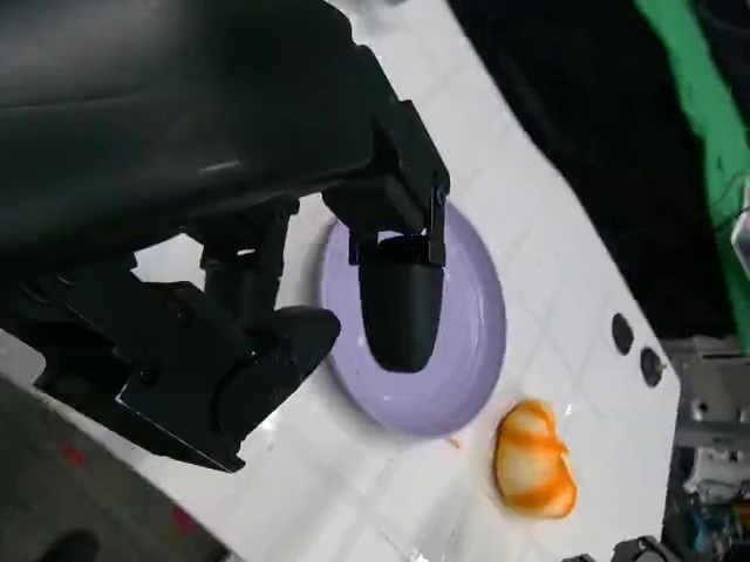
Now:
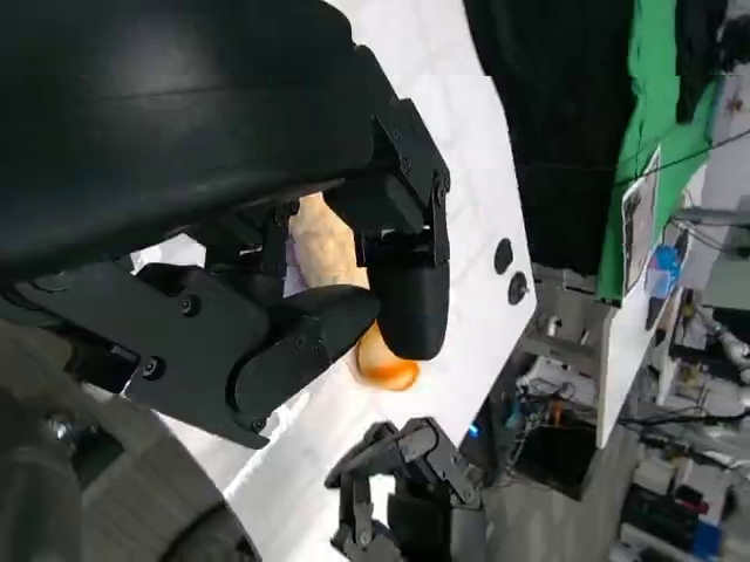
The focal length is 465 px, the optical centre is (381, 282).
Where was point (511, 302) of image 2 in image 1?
[650, 384]
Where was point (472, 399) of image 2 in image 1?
[648, 515]
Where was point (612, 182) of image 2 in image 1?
[710, 228]
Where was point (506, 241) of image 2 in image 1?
[620, 317]
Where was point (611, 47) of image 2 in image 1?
[655, 101]
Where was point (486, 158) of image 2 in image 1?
[568, 234]
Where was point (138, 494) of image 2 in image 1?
out of view
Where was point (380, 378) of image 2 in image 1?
[530, 505]
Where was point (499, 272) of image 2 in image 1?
[624, 351]
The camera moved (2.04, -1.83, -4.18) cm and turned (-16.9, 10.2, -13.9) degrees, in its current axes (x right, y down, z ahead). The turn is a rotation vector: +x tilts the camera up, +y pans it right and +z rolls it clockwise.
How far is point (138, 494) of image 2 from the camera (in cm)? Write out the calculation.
Match in image 1: out of view, so can't triangulate
Estimated depth ~ 88.6 cm
